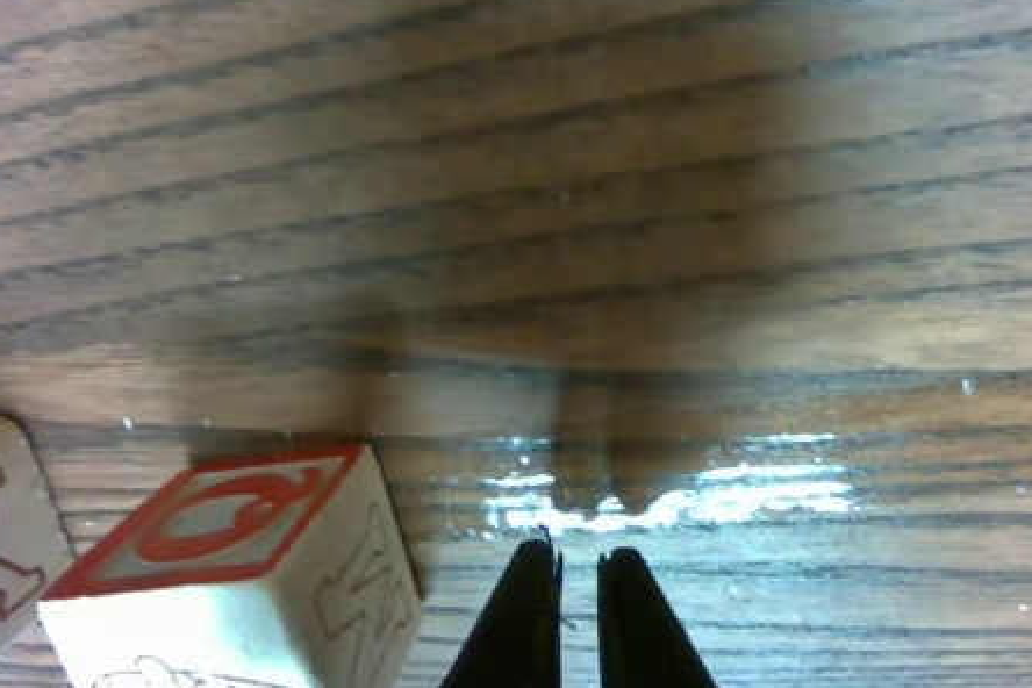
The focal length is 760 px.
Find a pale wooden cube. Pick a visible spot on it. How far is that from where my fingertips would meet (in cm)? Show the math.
Where the fingertips would meet: pixel (598, 585), depth ≈ 9.5 cm
Pale wooden cube: pixel (231, 614), depth ≈ 8.1 cm
Forward = object depth - fingertip depth = 8.1 - 9.5 = -1.4 cm
Right of the fingertips ≈ -4.0 cm
Down from the fingertips ≈ -0.2 cm
Total distance = √(forward² + right² + down²) = √((-1.4)² + (-4.0)² + (-0.2)²) = 4.2 cm
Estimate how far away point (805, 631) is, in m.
0.112
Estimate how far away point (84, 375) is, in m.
0.107
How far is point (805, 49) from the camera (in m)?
0.085
